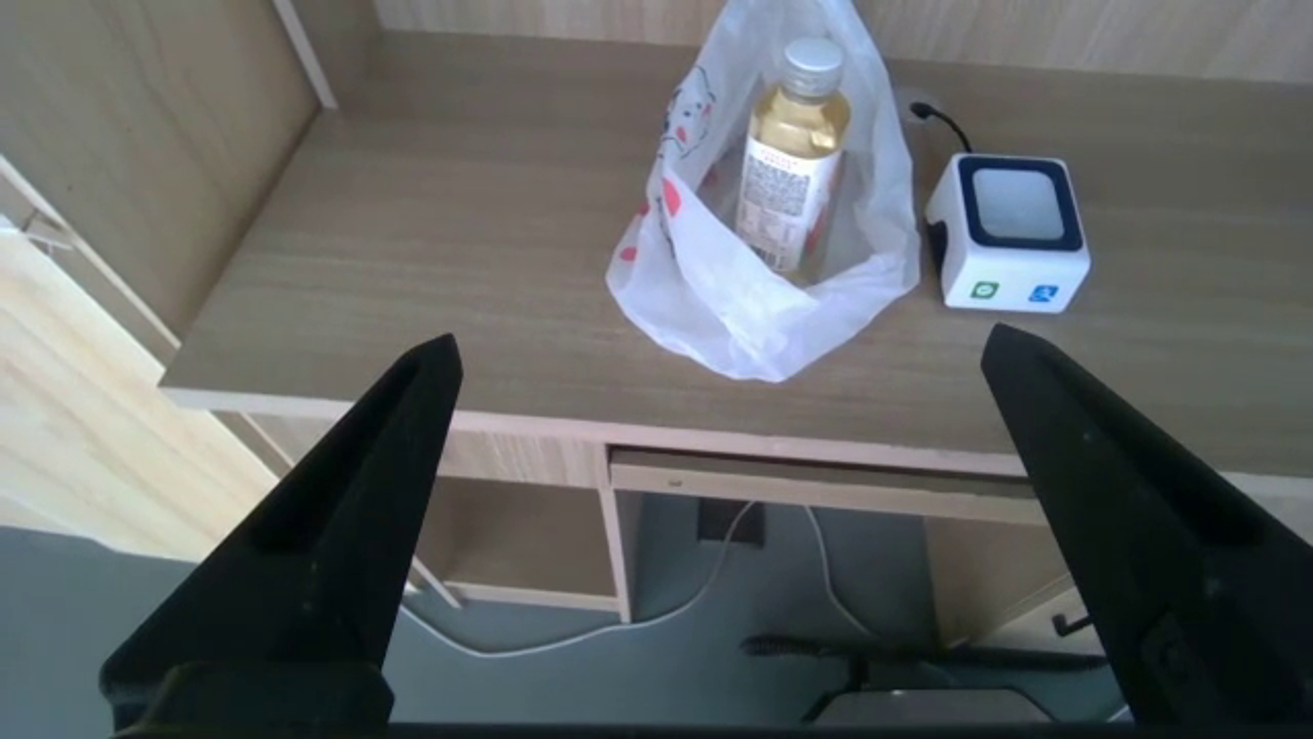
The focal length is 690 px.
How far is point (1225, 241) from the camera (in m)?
0.557
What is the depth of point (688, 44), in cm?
70.3
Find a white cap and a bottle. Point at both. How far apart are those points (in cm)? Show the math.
White cap: at (813, 54), depth ≈ 40.2 cm
Bottle: at (801, 115), depth ≈ 41.8 cm
Offset in the image plane ≈ 3.1 cm
Depth offset = 41.8 − 40.2 = 1.6 cm
Total distance = √(offset in the image plane² + depth offset²) = √(3.1² + 1.6²) = 3.5 cm
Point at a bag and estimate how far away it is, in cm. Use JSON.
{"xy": [719, 308], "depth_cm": 43.5}
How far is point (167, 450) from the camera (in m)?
0.668
